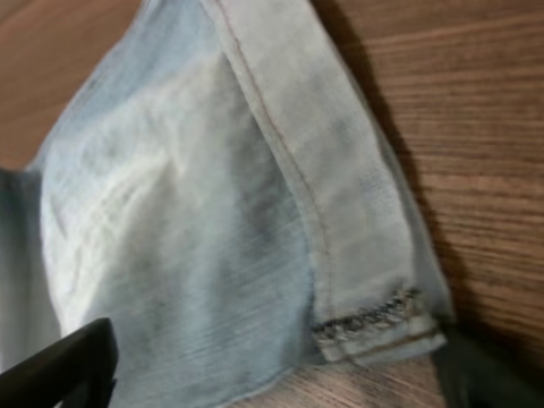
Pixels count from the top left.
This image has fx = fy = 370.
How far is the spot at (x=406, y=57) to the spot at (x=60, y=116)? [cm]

Looks like 24.4 cm.

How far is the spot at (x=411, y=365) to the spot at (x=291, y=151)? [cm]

Looks like 7.2 cm.

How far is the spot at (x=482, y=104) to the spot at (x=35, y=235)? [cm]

Looks like 27.9 cm.

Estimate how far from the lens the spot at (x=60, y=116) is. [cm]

The depth is 26.1 cm.

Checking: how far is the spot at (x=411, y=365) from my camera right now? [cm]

Looks like 10.2 cm.

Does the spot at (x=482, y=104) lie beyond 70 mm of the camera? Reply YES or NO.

YES

